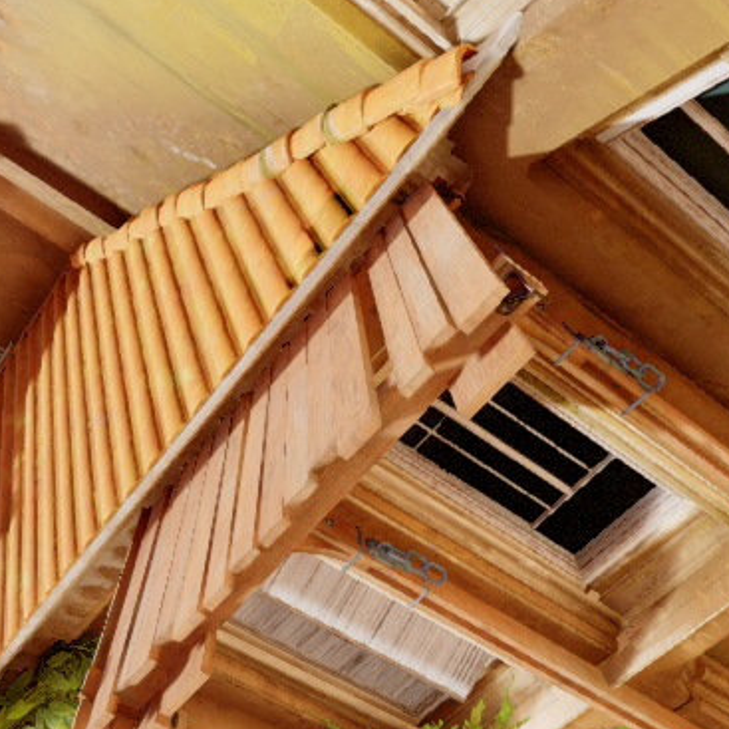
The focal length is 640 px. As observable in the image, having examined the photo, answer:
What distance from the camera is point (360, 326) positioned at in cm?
329

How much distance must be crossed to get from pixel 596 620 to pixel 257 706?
310 centimetres

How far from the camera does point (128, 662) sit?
3435 mm

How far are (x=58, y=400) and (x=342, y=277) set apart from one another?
297 centimetres

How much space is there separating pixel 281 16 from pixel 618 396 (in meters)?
3.20

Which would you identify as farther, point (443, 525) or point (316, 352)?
point (443, 525)

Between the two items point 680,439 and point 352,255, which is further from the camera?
point 680,439

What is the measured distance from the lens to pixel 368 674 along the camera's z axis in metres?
6.51

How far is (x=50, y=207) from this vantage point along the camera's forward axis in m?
5.66

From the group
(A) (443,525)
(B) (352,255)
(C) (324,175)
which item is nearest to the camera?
(C) (324,175)

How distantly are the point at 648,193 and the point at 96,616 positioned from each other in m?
5.12

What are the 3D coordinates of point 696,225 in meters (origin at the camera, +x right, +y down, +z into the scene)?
(1.93, -0.84, 3.84)

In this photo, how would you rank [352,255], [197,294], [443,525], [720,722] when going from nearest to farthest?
[352,255], [197,294], [443,525], [720,722]

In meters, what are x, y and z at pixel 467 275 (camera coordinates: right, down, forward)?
(0.40, -0.37, 2.57)

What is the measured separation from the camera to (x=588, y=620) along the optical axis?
19.9ft

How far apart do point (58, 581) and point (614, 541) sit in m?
4.47

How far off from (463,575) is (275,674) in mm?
2055

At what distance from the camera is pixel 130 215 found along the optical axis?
5395mm

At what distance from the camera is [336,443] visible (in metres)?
2.74

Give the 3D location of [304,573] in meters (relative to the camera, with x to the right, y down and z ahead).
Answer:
(-0.54, 1.72, 5.66)

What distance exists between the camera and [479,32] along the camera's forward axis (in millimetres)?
3024

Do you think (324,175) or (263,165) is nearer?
(324,175)

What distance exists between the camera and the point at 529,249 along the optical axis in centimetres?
408
